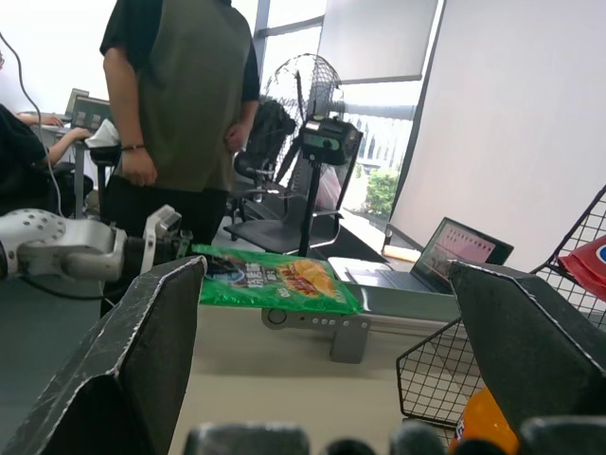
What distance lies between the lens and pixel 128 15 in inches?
35.93

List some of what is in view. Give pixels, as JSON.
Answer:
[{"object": "person", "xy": [181, 105]}]

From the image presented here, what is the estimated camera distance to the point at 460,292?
9.7 cm

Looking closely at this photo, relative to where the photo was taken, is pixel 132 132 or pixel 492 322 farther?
pixel 132 132

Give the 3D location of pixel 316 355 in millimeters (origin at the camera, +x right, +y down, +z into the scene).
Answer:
(24, 162, 482)

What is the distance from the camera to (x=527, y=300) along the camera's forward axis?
0.238 feet

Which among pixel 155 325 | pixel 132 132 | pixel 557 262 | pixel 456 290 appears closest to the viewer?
pixel 155 325

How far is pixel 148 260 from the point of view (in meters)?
0.429

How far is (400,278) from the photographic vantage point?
1.193 m

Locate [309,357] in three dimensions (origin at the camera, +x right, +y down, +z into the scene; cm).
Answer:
(1.4, 16.2, 47.5)

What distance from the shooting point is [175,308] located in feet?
0.257

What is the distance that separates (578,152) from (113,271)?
1193mm

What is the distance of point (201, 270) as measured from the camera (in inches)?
3.84

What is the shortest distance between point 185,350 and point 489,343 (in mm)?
68

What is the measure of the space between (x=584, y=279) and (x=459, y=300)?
249mm

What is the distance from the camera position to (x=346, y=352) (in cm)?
47.1

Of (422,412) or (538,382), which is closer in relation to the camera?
(538,382)

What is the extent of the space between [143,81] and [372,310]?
865mm
